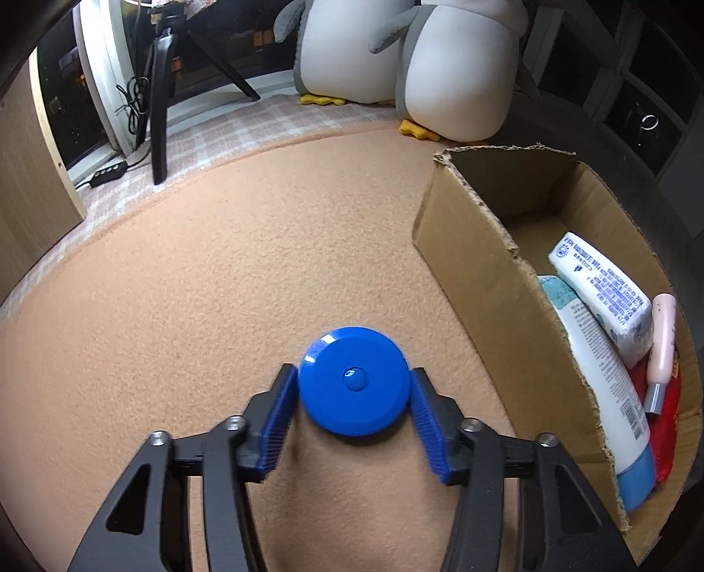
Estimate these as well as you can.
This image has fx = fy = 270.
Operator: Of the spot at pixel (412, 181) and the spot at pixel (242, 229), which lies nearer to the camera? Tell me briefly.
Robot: The spot at pixel (242, 229), it seems.
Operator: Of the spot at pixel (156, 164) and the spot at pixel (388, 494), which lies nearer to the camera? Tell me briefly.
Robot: The spot at pixel (388, 494), it seems.
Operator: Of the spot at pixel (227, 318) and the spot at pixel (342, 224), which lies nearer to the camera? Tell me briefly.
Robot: The spot at pixel (227, 318), it seems.
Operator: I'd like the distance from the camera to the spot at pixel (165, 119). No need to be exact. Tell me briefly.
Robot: The camera is 7 inches from the spot at pixel (165, 119).
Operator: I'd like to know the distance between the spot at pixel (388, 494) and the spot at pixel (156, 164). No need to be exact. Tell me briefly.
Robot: It's about 12 inches.
